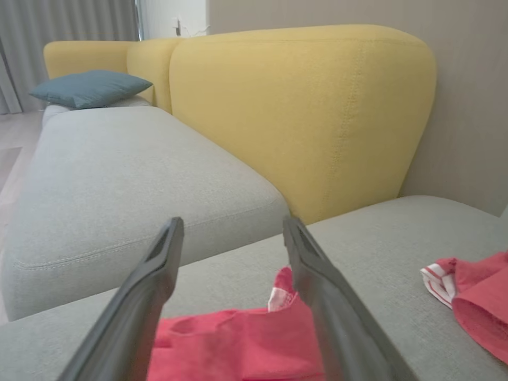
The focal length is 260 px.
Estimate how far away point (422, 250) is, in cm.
36.6
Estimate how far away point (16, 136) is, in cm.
197.4
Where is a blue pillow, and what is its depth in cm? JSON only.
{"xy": [89, 88], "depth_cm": 127.7}
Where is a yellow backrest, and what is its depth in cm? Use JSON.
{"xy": [305, 116], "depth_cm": 54.6}
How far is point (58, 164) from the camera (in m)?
0.627
